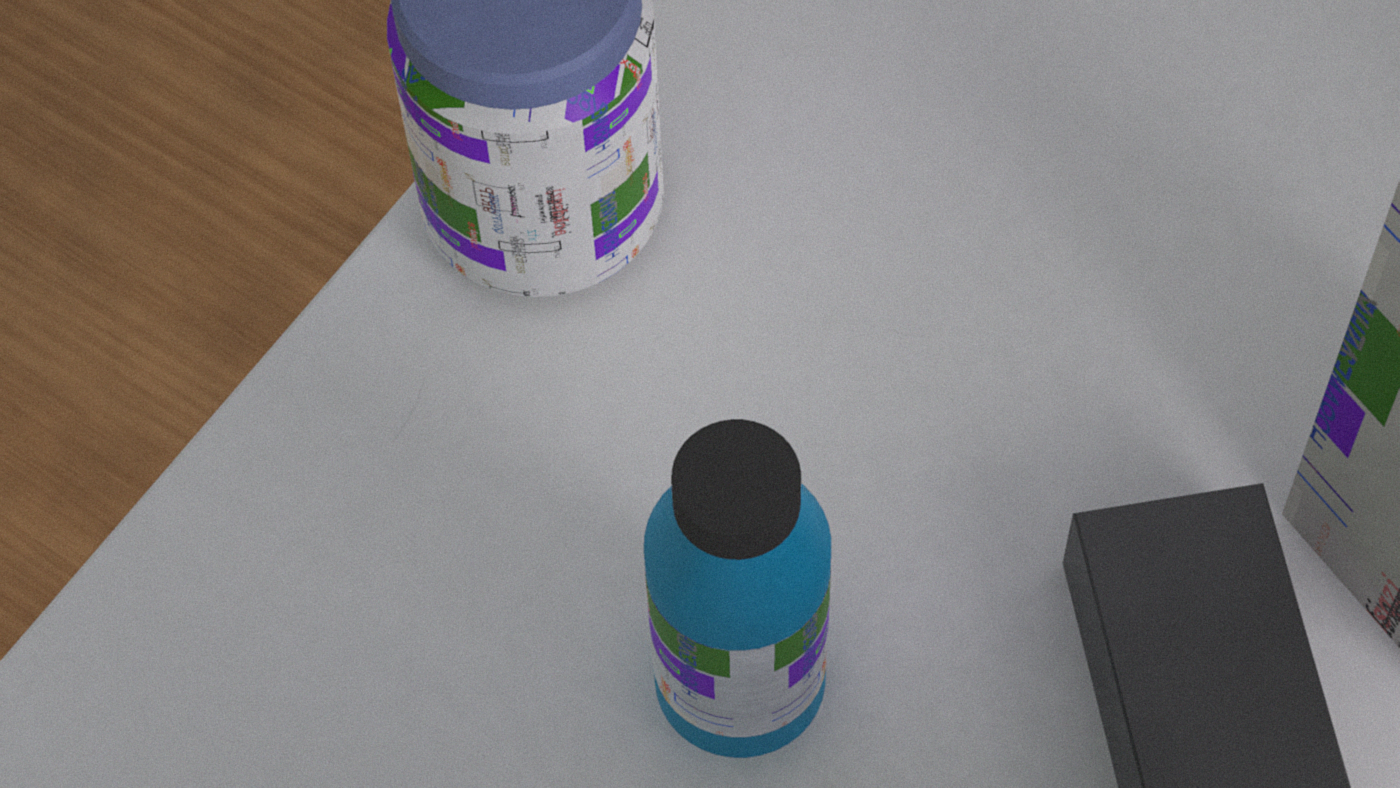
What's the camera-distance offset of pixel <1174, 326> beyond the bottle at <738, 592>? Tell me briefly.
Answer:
139 mm more distance.
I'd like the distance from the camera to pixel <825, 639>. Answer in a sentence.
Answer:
It's 744 mm away.
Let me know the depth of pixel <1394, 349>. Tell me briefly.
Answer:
Roughly 697 mm from the viewpoint.
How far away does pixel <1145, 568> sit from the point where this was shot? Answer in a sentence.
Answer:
Its depth is about 761 mm.
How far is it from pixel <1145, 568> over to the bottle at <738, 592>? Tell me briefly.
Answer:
126 mm
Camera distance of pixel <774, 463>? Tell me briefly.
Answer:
Around 680 mm.
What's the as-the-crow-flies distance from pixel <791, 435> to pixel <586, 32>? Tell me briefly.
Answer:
About 135 mm.
